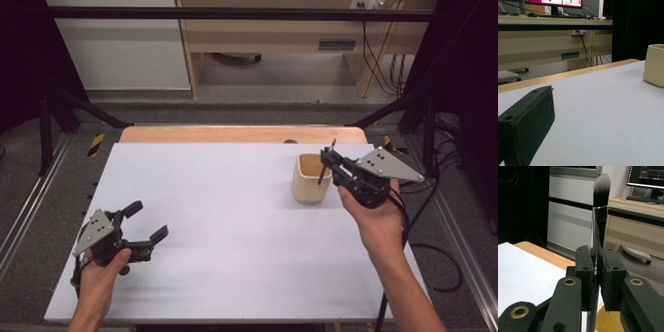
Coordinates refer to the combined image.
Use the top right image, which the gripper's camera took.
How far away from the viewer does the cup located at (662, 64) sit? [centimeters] 37.5 centimeters.
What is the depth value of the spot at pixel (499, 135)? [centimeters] 6.4 centimeters.
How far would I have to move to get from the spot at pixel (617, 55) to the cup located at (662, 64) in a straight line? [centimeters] 120.5 centimeters.
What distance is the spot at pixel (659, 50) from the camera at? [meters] 0.372 meters.
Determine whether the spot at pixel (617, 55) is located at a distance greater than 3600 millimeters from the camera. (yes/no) No.
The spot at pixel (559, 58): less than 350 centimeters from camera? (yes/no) Yes.
